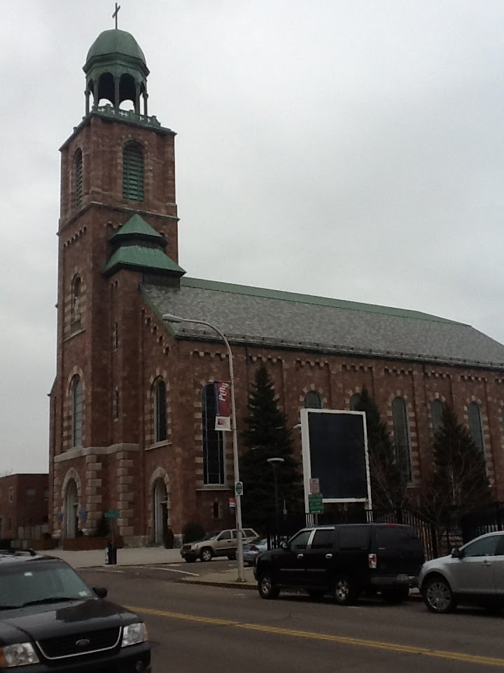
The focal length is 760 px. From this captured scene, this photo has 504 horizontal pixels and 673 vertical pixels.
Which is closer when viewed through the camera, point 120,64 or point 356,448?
point 356,448

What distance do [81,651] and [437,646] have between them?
6.13m

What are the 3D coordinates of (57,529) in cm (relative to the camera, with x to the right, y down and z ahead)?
(-1353, 1343, 5269)

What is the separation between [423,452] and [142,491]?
20.9 m

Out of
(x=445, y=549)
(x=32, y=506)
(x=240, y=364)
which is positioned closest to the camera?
(x=445, y=549)

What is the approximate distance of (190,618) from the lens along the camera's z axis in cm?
1505

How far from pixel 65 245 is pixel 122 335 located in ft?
38.4

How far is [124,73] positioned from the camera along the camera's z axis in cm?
5744

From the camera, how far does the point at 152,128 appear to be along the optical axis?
190ft

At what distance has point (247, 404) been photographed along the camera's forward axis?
47.7 m

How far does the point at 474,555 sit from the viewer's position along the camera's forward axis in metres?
15.4

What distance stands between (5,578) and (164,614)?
7.66m

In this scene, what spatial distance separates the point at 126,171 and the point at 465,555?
4652 cm

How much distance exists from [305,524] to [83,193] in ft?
116

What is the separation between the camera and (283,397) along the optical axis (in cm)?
5009

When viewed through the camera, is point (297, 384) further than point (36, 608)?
Yes

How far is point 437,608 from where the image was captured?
1570 cm

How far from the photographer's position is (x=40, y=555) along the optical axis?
10109 mm

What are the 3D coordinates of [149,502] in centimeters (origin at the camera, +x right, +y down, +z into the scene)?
(-637, 1028, 4697)

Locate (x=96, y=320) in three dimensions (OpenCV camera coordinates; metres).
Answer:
(-10.62, -1.12, 51.56)

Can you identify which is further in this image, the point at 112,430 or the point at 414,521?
the point at 112,430

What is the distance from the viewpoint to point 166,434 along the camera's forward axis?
4672 cm

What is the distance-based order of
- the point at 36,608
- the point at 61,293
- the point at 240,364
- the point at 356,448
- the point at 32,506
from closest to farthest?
1. the point at 36,608
2. the point at 356,448
3. the point at 240,364
4. the point at 61,293
5. the point at 32,506
